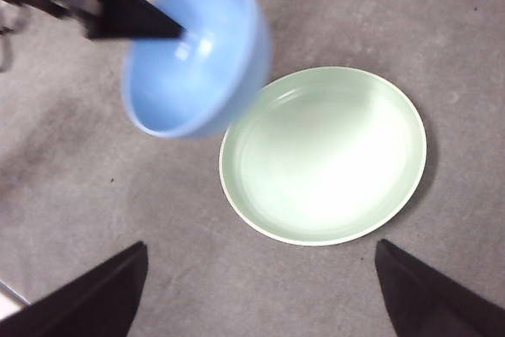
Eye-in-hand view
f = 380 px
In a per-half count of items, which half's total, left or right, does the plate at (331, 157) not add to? left
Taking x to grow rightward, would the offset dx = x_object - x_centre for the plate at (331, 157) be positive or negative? positive
